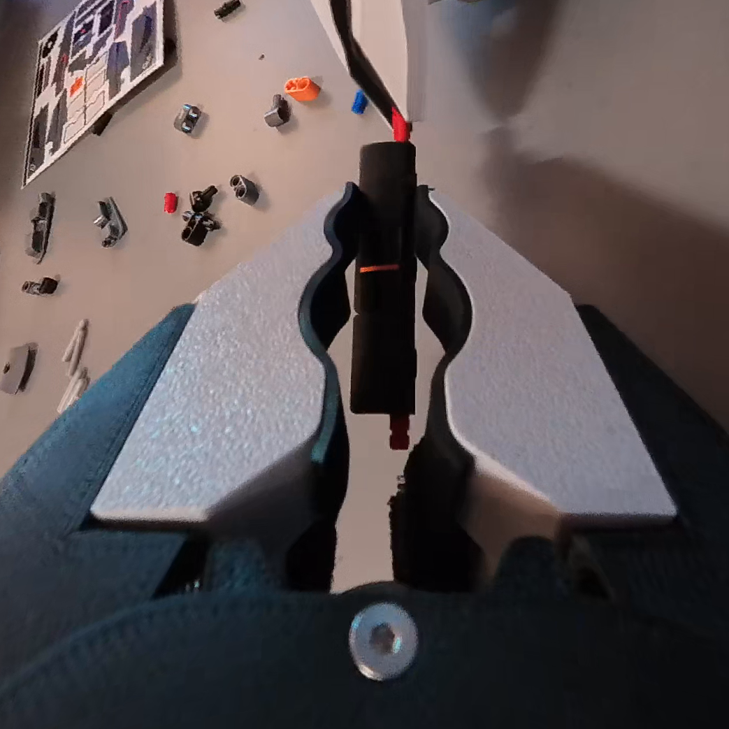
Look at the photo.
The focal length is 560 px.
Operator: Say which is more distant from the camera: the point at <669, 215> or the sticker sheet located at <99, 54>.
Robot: The sticker sheet located at <99, 54> is further.
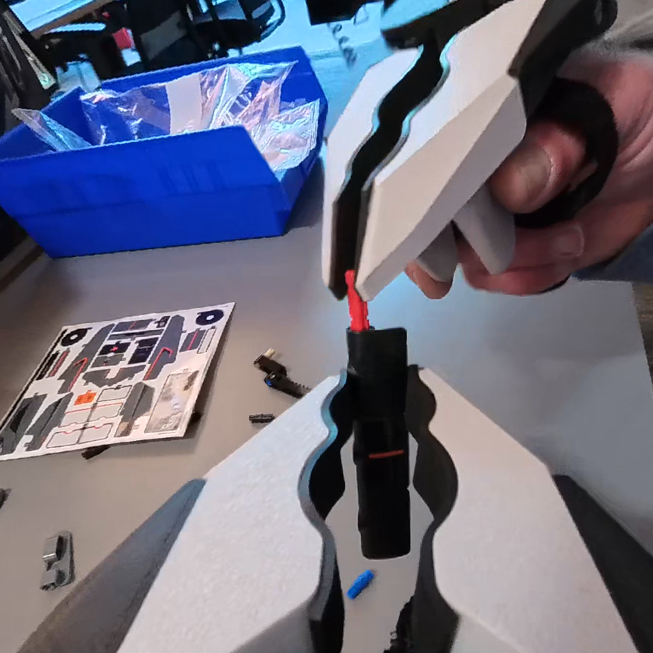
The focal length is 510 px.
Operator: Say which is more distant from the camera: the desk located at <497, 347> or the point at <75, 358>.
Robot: The point at <75, 358> is further.
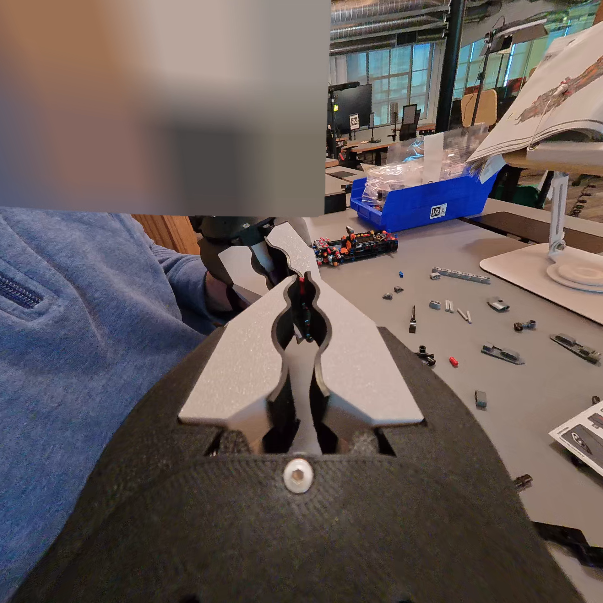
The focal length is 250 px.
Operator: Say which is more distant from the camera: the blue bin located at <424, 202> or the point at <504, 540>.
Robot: The blue bin located at <424, 202> is further.
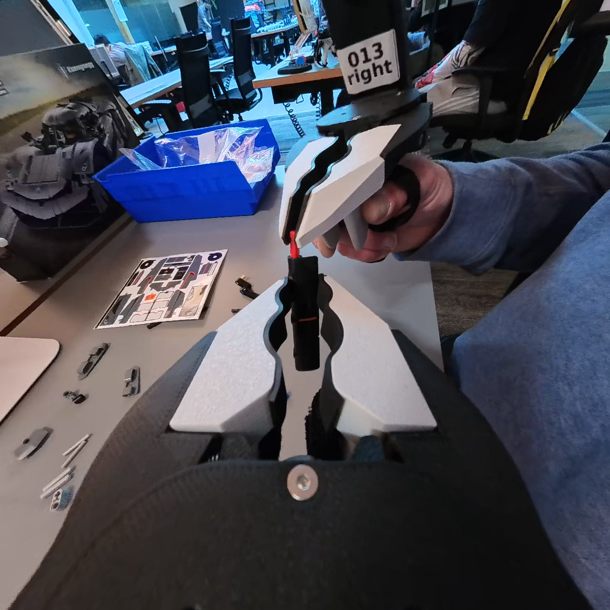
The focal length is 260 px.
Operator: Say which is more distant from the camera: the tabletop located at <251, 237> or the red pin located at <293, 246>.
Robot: The tabletop is further.
